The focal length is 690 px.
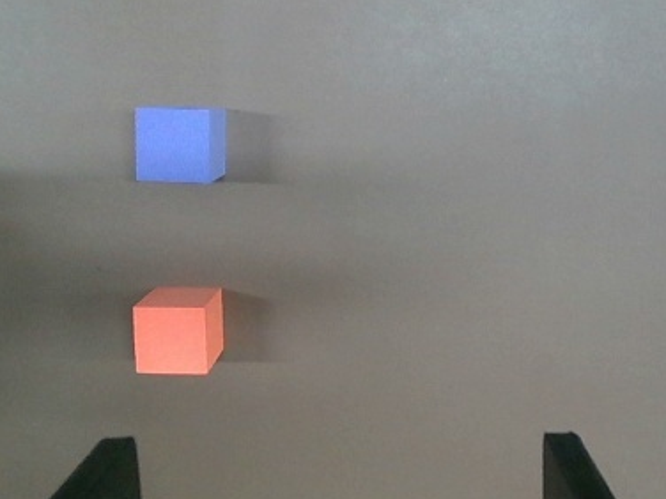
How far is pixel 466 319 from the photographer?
63.7 centimetres

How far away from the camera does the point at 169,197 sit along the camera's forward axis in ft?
2.08

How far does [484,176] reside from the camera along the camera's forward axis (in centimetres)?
60.2

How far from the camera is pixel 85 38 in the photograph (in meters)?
0.61

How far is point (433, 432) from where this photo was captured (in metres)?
0.67

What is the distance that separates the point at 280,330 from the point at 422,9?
1.047 feet

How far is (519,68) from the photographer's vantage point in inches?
22.65

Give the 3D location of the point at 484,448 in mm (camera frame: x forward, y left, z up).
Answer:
(667, -147, -192)

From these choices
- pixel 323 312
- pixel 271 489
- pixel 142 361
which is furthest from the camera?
pixel 271 489

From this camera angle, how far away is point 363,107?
598 mm

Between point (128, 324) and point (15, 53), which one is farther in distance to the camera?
point (128, 324)

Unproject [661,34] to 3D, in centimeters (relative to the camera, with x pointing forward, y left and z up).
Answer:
(55.6, -28.3, 18.5)

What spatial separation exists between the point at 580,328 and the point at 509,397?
0.09 meters

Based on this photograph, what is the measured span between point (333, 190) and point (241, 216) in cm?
8.8

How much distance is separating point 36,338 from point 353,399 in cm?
30.8

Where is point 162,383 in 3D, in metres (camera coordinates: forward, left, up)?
(0.683, 0.162, -0.127)

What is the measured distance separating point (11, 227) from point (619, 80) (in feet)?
1.86

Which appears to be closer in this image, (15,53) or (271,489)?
(15,53)

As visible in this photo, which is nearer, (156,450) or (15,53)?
(15,53)

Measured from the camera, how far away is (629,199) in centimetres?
59.4

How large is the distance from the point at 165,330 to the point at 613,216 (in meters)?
0.41

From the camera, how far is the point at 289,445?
0.69 meters

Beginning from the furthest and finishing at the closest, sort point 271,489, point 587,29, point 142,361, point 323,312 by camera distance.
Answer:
point 271,489 → point 323,312 → point 142,361 → point 587,29
